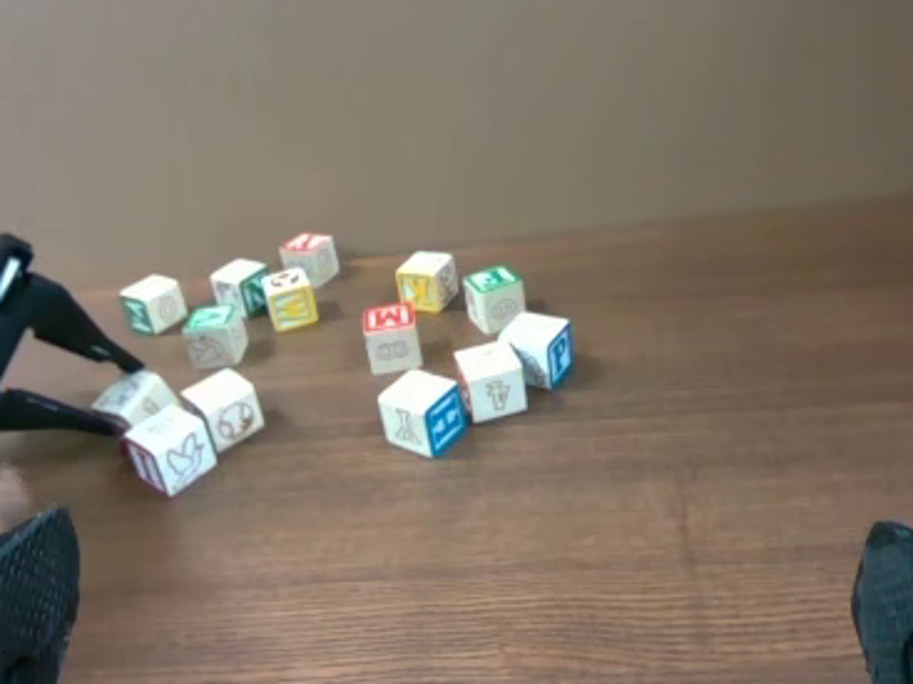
The pale wooden football-marked cube at pixel (421, 401) has a depth from the camera of 40.3 cm.
The lateral offset of the pale wooden football-marked cube at pixel (421, 401) from the gripper fingertips is 2.5 cm left.
